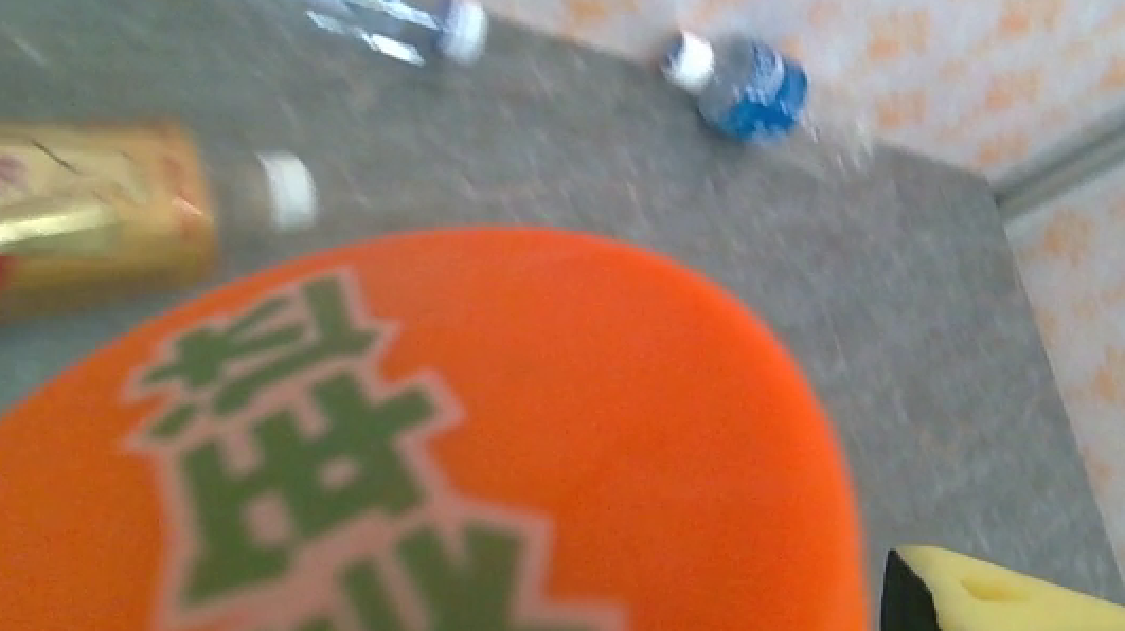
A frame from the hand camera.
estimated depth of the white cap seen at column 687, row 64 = 0.53 m
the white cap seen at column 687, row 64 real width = 0.03 m
